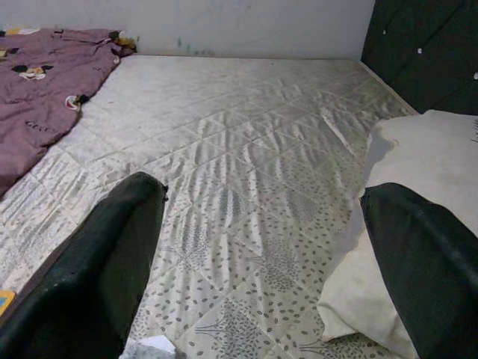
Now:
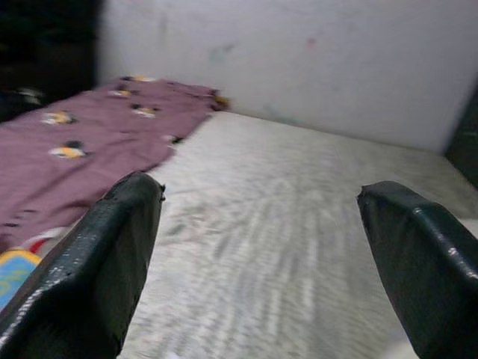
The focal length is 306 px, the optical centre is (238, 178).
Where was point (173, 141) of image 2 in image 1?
[78, 102]
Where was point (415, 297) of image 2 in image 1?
on the gripper
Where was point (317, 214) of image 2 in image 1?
[251, 146]
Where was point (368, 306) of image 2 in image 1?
[313, 224]
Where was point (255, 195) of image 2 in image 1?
[183, 142]
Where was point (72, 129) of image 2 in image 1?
out of view
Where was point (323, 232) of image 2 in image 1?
[260, 164]
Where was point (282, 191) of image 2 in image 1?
[212, 131]
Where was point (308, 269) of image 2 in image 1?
[252, 205]
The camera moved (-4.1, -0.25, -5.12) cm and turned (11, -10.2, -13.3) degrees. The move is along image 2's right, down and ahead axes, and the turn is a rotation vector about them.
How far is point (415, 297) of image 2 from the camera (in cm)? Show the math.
Match in image 1: it moves with the camera, so can't triangulate
Estimated depth ~ 7.3 cm
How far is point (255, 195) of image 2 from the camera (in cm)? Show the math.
Match in image 1: (183, 142)
Lens distortion: small
Without the rotation = (183, 142) rotated by (-11, 10.2, 13.3) degrees = (241, 195)
Shift in x = 241 - 255 = -14 px
Pixels from centre = 241 - 238 = 3 px
Depth = (focal length * move right - pixels from centre * move ahead) / shift = (306 * (-4.1) - 3 * (-5.12)) / (-14) = (-1254.6 - (-15.36)) / (-14) = -1239.24 / (-14) = 88.5 cm
